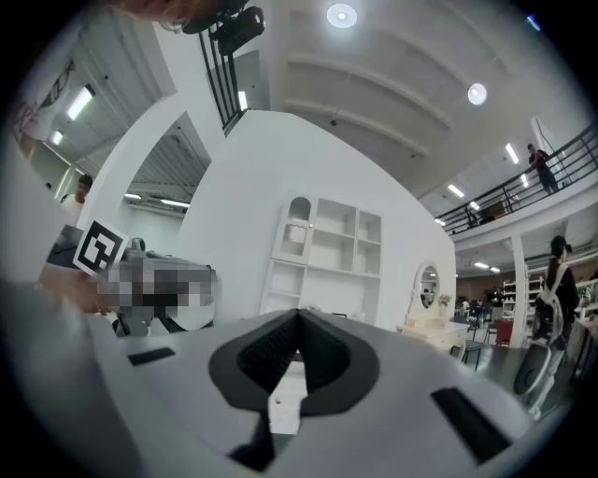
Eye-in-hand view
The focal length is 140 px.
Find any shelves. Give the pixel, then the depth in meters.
(329,245), 1.41 m
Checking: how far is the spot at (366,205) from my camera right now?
1.59 m
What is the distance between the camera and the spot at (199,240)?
1.31 m
